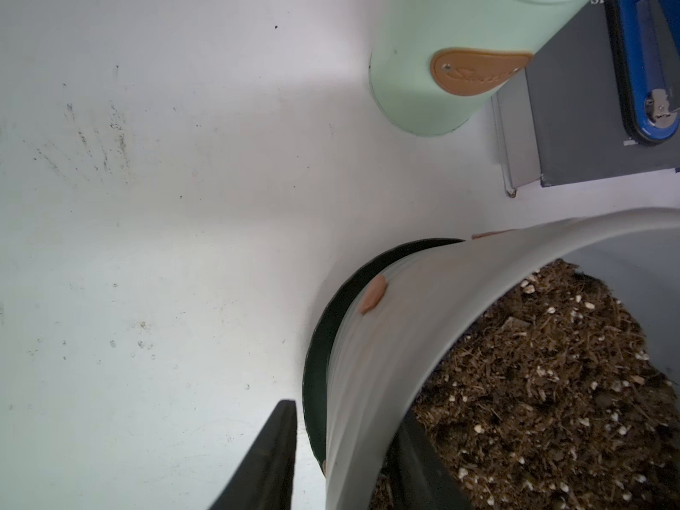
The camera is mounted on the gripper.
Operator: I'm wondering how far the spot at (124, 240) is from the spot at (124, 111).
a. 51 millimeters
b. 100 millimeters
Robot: b.
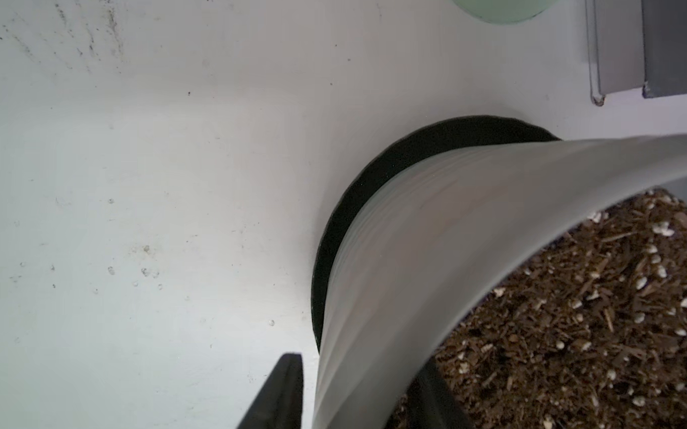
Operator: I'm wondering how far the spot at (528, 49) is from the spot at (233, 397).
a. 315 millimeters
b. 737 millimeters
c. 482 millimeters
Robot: a.
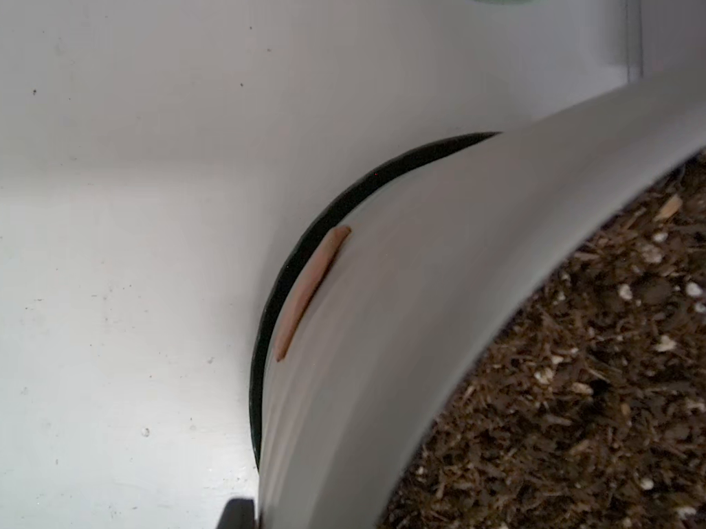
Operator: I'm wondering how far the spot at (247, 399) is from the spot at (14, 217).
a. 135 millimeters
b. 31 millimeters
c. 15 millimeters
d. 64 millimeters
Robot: a.
